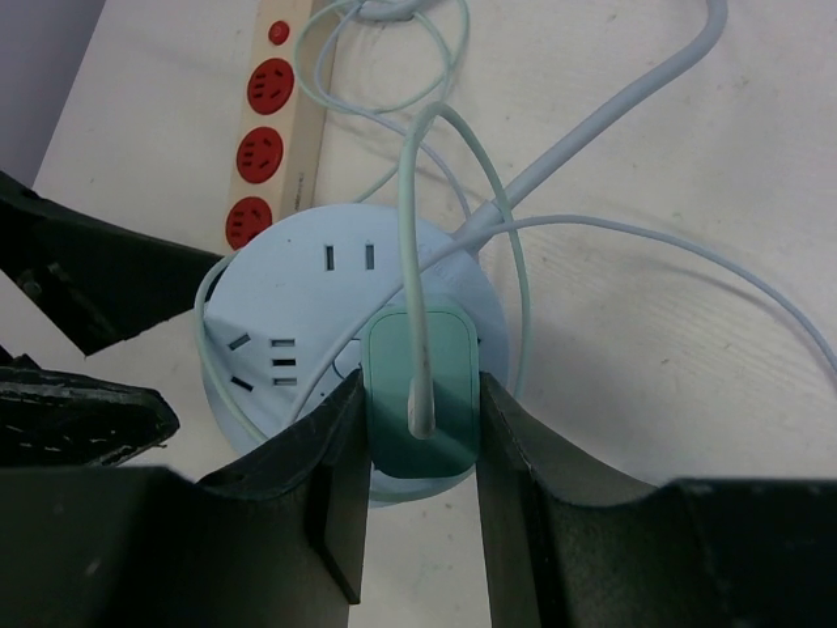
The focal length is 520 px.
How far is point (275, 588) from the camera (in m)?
0.061
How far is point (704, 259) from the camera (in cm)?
23.8
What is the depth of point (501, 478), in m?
0.099
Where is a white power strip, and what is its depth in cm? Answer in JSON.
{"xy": [277, 153], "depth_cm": 31.2}
